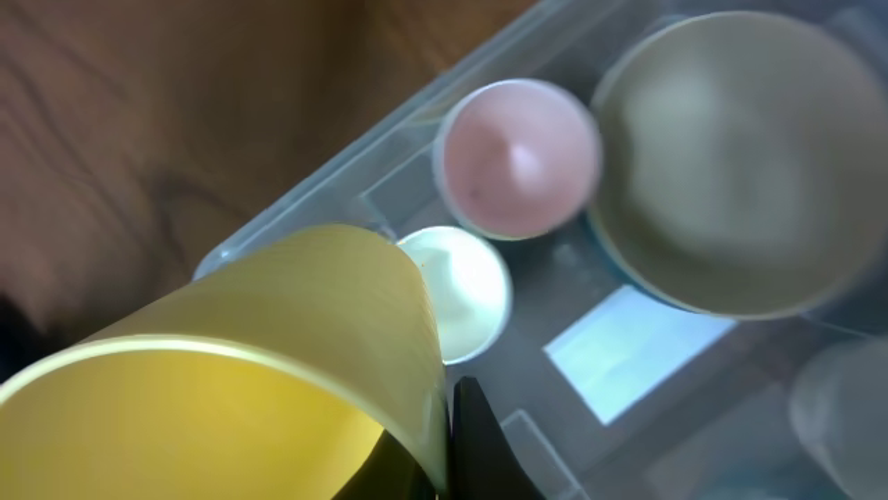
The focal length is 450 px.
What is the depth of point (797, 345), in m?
0.33
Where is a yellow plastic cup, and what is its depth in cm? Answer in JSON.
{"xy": [199, 429], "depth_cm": 11.5}
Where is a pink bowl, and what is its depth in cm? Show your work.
Location: (519, 140)
Opposite edges: (443, 195), (593, 120)
Apparent size = √((593 - 443)² + (195 - 120)²) = 168 px
True size ≈ 7.9 cm
Depth = focal length · true size / apparent size = 450 · 7.9 / 168 = 21.2 cm
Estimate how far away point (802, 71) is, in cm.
25.3
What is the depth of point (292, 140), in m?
0.36
